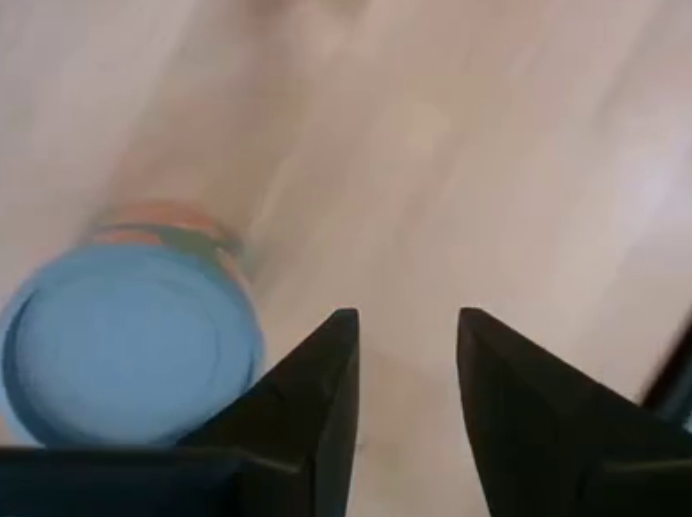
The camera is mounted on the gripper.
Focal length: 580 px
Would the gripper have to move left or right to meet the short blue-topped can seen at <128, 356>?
left

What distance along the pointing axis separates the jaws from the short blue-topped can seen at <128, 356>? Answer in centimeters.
2.0

